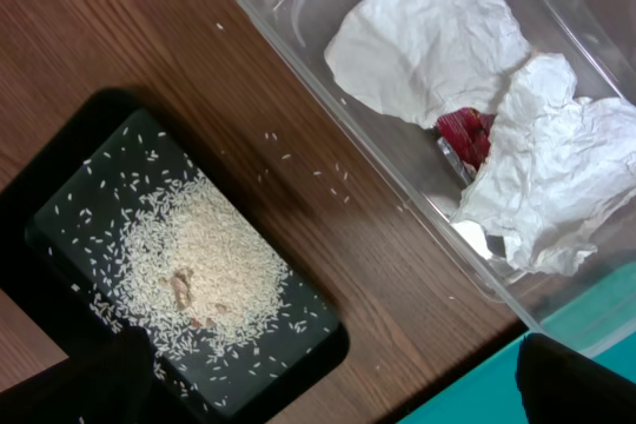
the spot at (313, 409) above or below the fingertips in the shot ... below
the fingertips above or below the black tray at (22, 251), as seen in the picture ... below
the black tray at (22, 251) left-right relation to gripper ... left
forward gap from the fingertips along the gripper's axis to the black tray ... 21.0 cm
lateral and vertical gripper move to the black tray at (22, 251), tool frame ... 27.3 cm left / 10.3 cm down
